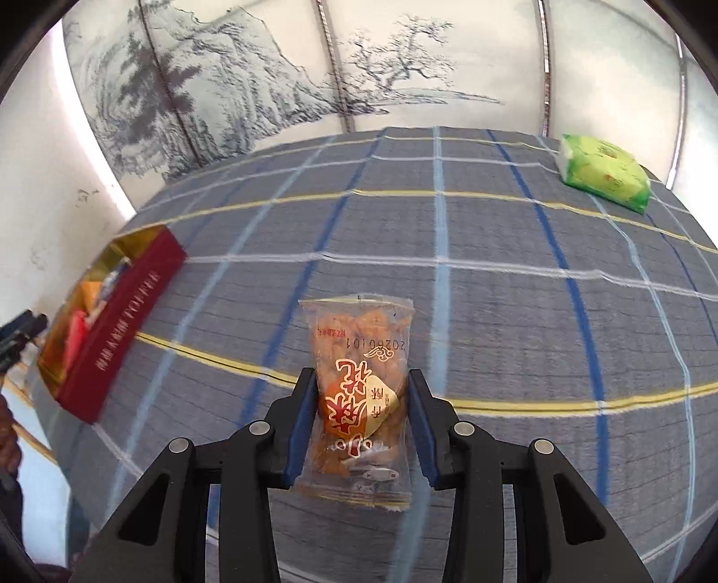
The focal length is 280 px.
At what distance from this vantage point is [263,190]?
361mm

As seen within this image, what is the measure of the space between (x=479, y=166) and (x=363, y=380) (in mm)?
326

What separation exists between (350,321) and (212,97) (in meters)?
0.811

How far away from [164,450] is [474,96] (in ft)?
2.345

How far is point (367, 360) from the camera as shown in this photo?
0.111 m

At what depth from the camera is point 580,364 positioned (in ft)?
0.412

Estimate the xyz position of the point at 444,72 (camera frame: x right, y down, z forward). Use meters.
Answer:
(0.185, -0.510, 0.428)

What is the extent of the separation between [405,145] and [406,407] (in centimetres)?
40.6

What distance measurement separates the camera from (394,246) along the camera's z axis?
221 mm

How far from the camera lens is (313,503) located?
110 millimetres

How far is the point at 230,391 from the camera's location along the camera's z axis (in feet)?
0.523

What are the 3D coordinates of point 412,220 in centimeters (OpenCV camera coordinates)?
(4.8, -7.7, 24.2)

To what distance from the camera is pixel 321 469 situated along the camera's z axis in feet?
0.311

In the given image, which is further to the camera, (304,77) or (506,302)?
(304,77)

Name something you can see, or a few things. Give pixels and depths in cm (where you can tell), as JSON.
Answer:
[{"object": "grey plaid tablecloth", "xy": [516, 314], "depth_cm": 15.9}, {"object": "clear orange-printed snack bag", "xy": [359, 381]}]

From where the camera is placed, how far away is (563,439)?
4.04 inches

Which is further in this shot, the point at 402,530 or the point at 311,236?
the point at 311,236

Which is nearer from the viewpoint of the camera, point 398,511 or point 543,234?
point 398,511
